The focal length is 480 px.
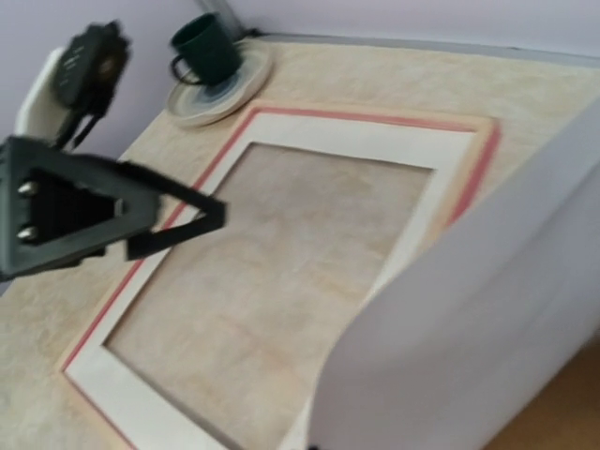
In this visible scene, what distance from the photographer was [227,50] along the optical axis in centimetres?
70.6

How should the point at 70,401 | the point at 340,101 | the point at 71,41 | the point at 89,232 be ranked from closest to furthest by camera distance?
1. the point at 89,232
2. the point at 71,41
3. the point at 70,401
4. the point at 340,101

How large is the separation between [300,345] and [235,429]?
8.9 cm

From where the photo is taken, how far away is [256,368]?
402mm

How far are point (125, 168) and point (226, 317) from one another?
19.7 centimetres

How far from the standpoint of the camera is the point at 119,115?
79.0 cm

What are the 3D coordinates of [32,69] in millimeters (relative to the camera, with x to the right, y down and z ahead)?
(-406, -240, 663)

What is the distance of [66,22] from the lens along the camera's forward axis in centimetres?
68.1

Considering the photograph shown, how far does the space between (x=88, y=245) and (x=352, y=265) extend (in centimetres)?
26.3

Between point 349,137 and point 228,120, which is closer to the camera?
point 349,137

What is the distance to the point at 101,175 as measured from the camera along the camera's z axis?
20.6 centimetres

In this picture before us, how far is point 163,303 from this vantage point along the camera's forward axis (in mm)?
503

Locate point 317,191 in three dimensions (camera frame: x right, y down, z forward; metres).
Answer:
(0.023, -0.035, 0.500)

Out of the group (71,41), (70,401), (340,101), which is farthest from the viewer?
(340,101)

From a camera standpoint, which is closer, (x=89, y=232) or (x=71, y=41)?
(x=89, y=232)

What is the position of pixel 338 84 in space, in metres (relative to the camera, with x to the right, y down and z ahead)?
(0.056, -0.181, 0.602)

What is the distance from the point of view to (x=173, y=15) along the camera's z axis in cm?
81.3

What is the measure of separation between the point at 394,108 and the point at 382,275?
0.716 ft

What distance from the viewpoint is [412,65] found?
1.832 ft

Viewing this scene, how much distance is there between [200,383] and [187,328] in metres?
0.067

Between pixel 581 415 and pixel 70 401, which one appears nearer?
pixel 581 415

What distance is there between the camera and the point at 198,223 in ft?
0.997

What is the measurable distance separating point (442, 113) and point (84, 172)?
1.249 feet
